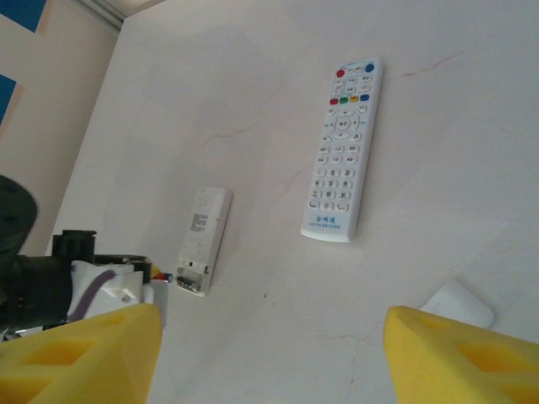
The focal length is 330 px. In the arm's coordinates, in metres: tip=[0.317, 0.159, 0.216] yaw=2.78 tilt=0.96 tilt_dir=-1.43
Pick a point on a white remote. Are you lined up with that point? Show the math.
White remote: at (332, 209)
Where the gripper would land if it went straight down: (420, 317)
Offset right in the image ≈ -0.057 m
Offset up in the image ≈ 0.091 m
Image right, in the arm's axes = (cos(yaw), sin(yaw)) = (cos(2.78), sin(2.78)) = (-0.935, 0.354)
Image up, in the arm's axes = (-sin(yaw), cos(yaw)) = (-0.354, -0.935)
Move = offset right × image right + offset up × image up = -0.057 × (-0.935, 0.354) + 0.091 × (-0.354, -0.935) = (0.021, -0.105) m
Target = tip + move = (0.317, 0.159) + (0.021, -0.105) = (0.338, 0.054) m
Length of the move = √(0.021² + (-0.105)²) = 0.107 m
Lined up (within 0.02 m)? 0.107 ≥ 0.02, so no
